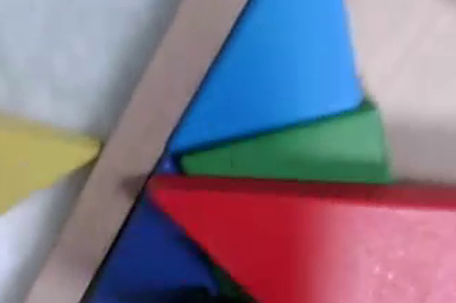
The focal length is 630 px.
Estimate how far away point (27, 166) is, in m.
0.111
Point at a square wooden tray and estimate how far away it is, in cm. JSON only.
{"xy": [181, 73], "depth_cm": 10.5}
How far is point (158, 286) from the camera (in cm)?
12.1
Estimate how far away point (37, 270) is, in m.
0.129
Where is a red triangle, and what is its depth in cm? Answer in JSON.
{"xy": [427, 282], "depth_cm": 10.7}
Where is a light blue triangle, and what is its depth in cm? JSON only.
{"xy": [286, 45], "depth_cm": 10.2}
